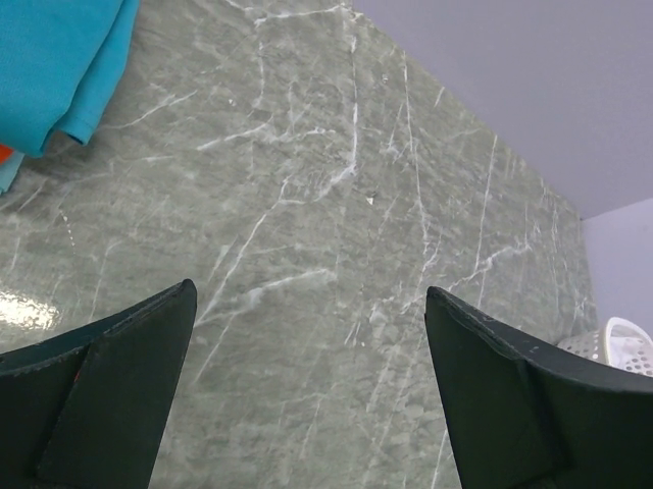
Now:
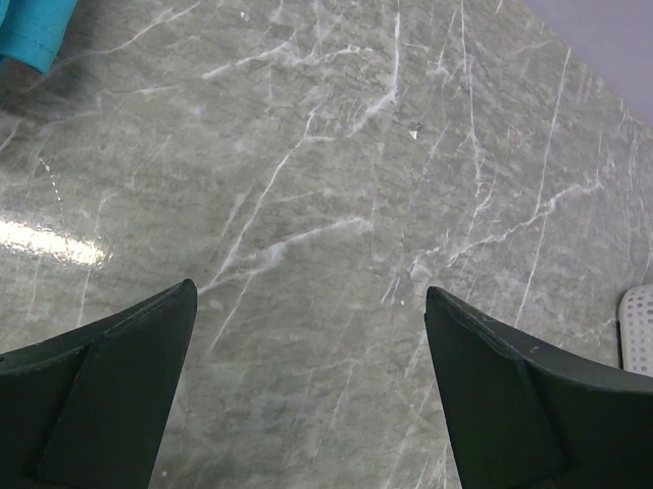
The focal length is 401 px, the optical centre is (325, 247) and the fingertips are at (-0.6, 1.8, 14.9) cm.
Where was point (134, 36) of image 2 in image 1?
[143, 115]
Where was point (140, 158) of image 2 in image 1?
[142, 213]
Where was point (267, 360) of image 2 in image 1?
[245, 392]
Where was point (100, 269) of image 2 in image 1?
[103, 306]
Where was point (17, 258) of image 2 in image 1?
[33, 294]
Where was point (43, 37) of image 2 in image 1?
[89, 117]
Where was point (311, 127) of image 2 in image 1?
[284, 192]
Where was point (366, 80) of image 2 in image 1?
[330, 156]
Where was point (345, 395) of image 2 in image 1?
[313, 427]
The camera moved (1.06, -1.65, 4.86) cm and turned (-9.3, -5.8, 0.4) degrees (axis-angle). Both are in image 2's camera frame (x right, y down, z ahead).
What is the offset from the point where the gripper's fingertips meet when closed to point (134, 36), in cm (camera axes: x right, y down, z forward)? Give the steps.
In image 1: (143, 115)
Lens distortion: small
With the camera's turn undone = (143, 115) rotated by (9.3, 5.8, -0.4) degrees = (178, 47)
Parallax in x = 178 - 134 = 44 px
Pixels from centre = 178 - 325 = -147 px
Depth = (focal length * move right - pixels from centre * move ahead) / parallax = (401 * 1.06 - (-147) * 4.86) / 44 = (425.06 - (-714.42)) / 44 = 1139.48 / 44 = 25.9 cm
Right of the camera ≈ -12.5 cm
Down from the camera ≈ -13.9 cm
Offset = (right, down, depth) - fingertips = (-12.5, -13.9, 25.9) - (-0.6, 1.8, 14.9) = (-11.9, -15.7, 11.0) cm
If I closed now, would that point be between the fingertips? no
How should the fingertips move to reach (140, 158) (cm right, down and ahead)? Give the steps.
In image 1: (142, 213)
Lens distortion: small
With the camera's turn undone = (142, 213) rotated by (9.3, 5.8, -0.4) degrees = (185, 150)
Parallax in x = 185 - 140 = 45 px
Pixels from centre = 185 - 325 = -140 px
Depth = (focal length * move right - pixels from centre * move ahead) / parallax = (401 * 1.06 - (-140) * 4.86) / 45 = (425.06 - (-680.4)) / 45 = 1105.46 / 45 = 24.6 cm
Right of the camera ≈ -11.5 cm
Down from the camera ≈ -5.5 cm
Offset = (right, down, depth) - fingertips = (-11.5, -5.5, 24.6) - (-0.6, 1.8, 14.9) = (-10.9, -7.3, 9.7) cm
If I closed now, would that point be between the fingertips? no
